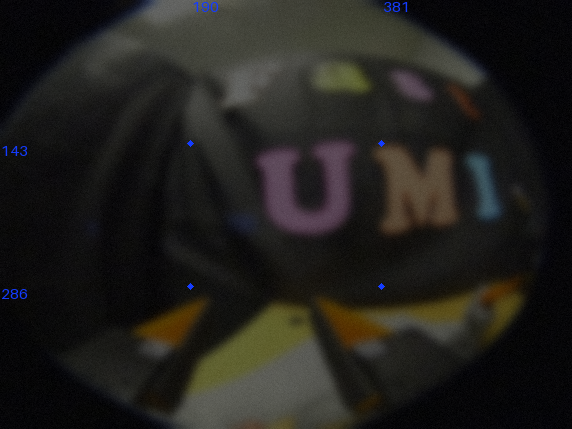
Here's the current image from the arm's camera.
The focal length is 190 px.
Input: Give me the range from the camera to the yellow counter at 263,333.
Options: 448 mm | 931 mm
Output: 448 mm
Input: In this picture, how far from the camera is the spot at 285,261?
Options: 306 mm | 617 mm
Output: 617 mm
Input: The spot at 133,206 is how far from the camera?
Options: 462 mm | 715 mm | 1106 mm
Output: 462 mm
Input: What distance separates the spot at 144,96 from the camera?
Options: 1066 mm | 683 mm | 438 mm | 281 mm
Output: 438 mm
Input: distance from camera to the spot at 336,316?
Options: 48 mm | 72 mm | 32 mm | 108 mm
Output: 108 mm
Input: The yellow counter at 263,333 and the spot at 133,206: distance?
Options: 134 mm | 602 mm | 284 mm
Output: 602 mm
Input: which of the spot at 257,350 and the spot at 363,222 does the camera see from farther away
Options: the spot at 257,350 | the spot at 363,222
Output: the spot at 363,222
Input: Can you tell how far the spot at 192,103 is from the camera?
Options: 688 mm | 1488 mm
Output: 688 mm
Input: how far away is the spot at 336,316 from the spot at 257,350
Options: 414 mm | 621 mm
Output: 414 mm
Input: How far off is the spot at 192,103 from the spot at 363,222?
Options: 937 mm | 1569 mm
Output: 937 mm
